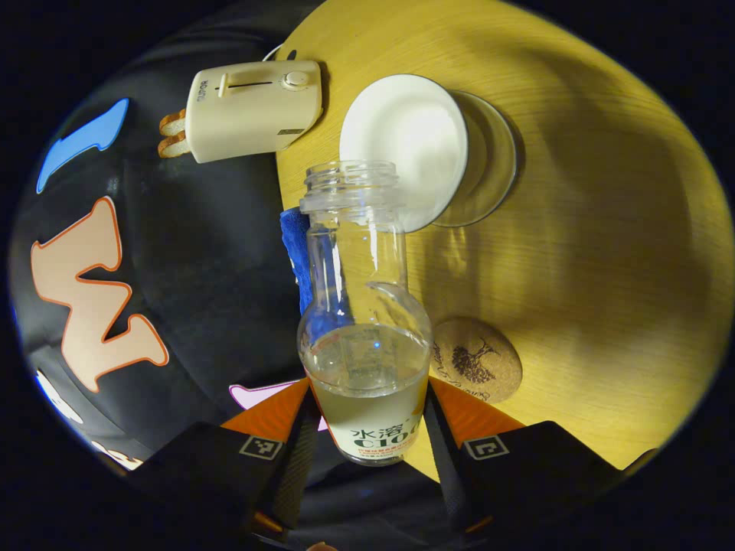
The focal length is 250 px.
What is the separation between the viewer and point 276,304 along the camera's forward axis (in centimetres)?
48.0

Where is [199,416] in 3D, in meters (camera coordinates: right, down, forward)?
(-0.414, 0.386, 0.392)

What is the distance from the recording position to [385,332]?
8.7 cm

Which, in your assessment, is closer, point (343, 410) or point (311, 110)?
point (343, 410)

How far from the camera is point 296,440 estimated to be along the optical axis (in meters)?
0.071

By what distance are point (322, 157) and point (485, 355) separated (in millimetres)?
289

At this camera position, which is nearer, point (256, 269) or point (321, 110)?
point (321, 110)

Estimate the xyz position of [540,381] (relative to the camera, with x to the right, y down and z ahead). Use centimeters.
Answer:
(11.0, 7.7, 11.3)

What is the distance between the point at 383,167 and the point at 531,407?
0.626 feet

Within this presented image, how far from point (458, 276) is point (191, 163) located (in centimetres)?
48.2

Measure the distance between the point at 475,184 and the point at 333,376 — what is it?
0.124m

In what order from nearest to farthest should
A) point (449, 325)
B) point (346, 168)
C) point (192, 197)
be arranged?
point (346, 168)
point (449, 325)
point (192, 197)

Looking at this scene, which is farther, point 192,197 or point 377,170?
point 192,197

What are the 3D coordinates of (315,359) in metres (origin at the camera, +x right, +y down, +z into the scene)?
(-0.021, 0.037, 0.090)

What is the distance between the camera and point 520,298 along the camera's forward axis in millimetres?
119

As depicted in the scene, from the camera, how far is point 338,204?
0.079 metres

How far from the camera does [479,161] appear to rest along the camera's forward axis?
102mm

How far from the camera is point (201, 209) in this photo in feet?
1.171

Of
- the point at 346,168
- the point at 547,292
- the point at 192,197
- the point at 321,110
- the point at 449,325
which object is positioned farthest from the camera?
the point at 192,197

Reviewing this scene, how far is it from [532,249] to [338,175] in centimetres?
10.1

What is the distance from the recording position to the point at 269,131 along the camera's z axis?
8.53 inches

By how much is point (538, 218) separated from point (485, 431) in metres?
0.111

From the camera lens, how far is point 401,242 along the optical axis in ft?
0.297
